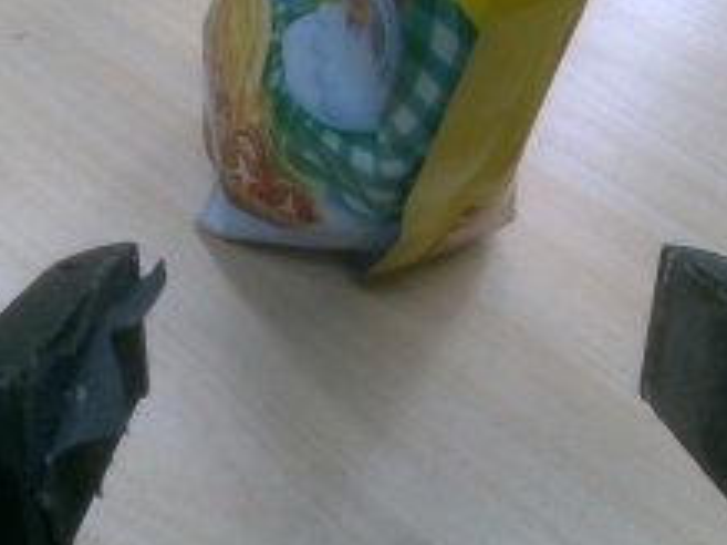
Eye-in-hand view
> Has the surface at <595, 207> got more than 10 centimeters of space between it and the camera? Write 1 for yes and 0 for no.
1
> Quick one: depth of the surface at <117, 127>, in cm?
19.0 centimeters.
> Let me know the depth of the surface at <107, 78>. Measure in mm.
200 millimeters.
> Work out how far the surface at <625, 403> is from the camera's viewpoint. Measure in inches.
6.7 inches.
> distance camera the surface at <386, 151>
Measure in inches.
5.1 inches.
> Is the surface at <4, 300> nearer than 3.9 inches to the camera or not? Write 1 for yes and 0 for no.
0
